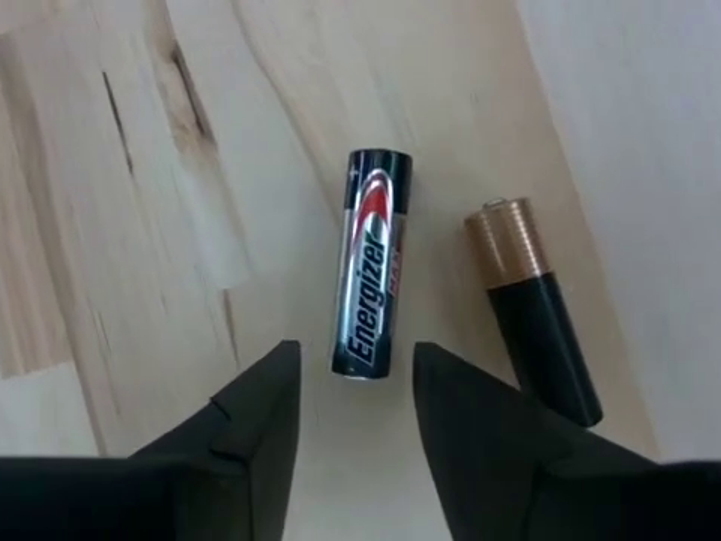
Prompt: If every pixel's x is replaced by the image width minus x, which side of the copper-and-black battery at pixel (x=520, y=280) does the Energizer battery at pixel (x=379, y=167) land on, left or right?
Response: Right.

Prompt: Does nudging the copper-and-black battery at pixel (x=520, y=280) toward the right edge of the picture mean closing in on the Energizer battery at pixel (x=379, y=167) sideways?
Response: No.

